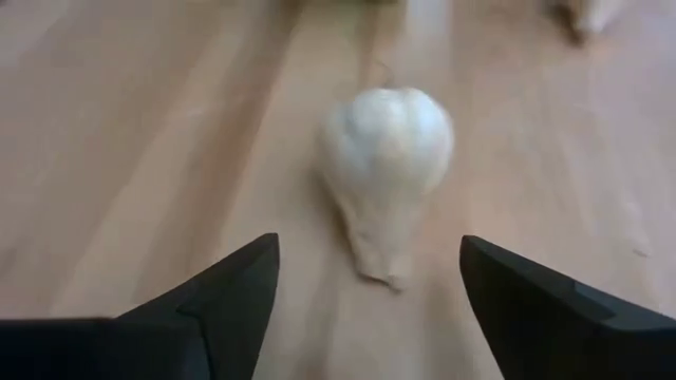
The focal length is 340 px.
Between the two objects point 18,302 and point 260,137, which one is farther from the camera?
point 260,137

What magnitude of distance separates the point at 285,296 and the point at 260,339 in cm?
2.5

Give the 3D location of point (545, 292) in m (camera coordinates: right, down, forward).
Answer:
(0.043, 0.021, 0.070)

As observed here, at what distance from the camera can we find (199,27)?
20.0 centimetres

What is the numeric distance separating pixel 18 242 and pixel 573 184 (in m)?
0.220

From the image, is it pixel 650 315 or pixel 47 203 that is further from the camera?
pixel 47 203

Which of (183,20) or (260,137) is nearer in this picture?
(260,137)

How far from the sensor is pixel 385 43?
0.648ft

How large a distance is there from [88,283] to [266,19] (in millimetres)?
170

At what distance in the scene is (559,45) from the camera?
0.203m

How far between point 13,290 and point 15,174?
0.175ft

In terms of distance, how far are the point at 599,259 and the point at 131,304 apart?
168 millimetres

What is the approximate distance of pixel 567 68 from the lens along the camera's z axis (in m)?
0.192

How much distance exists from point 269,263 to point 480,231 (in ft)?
0.271

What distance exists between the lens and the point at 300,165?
147 mm

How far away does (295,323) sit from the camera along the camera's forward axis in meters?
0.111

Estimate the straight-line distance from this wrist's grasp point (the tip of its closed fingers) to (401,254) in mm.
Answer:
20

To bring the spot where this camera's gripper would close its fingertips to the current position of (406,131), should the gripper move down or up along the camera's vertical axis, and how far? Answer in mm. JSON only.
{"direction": "up", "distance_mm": 38}

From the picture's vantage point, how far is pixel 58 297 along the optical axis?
0.369 ft

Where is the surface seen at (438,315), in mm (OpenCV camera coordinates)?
(33, 41, 114)

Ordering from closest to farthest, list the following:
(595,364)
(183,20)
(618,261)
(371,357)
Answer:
1. (595,364)
2. (371,357)
3. (618,261)
4. (183,20)

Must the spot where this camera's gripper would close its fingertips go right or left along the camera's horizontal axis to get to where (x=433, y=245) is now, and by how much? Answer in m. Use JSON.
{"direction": "right", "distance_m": 0.025}

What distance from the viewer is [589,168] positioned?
15.1cm

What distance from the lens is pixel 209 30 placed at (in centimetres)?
19.9

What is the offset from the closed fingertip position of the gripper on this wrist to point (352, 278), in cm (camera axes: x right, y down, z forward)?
(-0.6, 1.2, 1.1)

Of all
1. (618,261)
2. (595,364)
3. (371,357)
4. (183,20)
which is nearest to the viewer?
(595,364)

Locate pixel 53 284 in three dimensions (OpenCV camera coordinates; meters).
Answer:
(-0.097, 0.031, 0.115)
